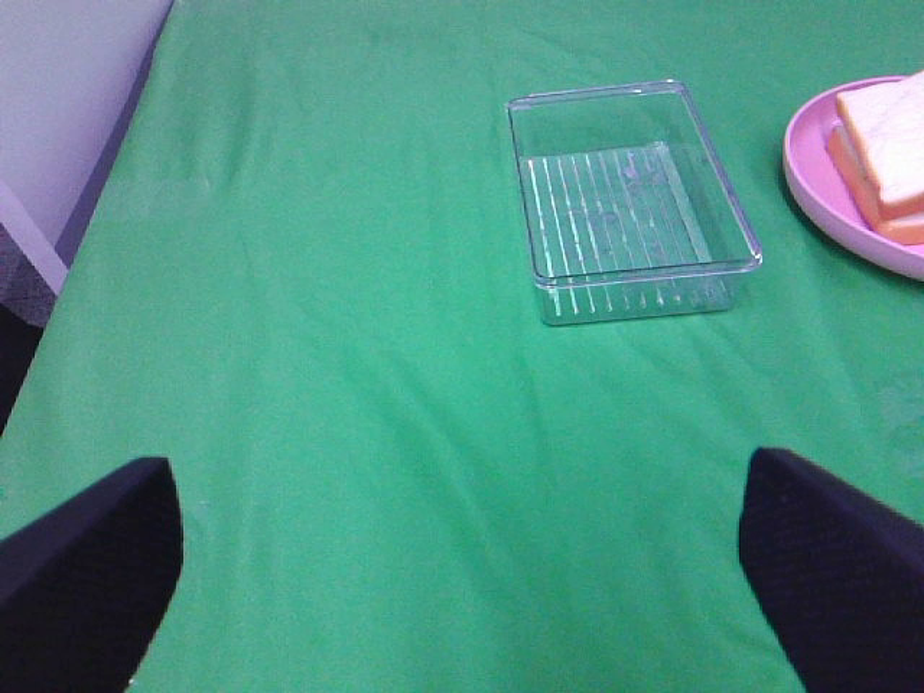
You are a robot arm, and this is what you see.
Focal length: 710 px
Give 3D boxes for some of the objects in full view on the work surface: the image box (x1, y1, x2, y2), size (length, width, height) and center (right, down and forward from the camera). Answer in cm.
- clear plastic container: [507, 81, 761, 325], [19.6, 13.4, 4.2], [11.1, -10.8, 49.6] cm

